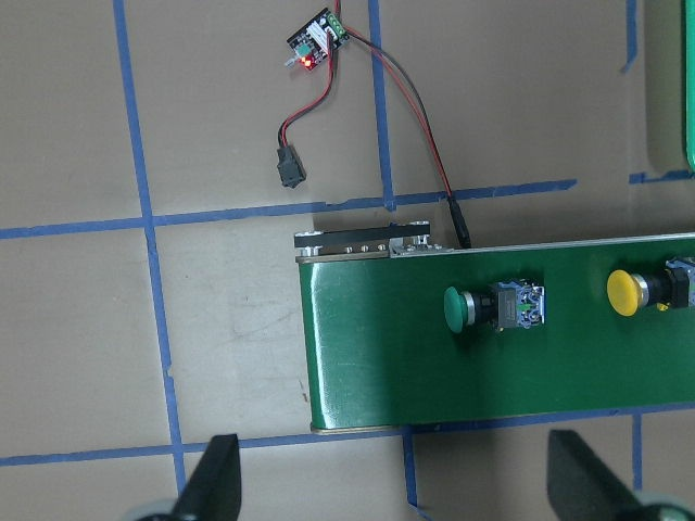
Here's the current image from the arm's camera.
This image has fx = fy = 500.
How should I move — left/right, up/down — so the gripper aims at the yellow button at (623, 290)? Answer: Getting the TCP in line with the yellow button at (623, 290) takes 21.2 centimetres to the right and 0.5 centimetres up.
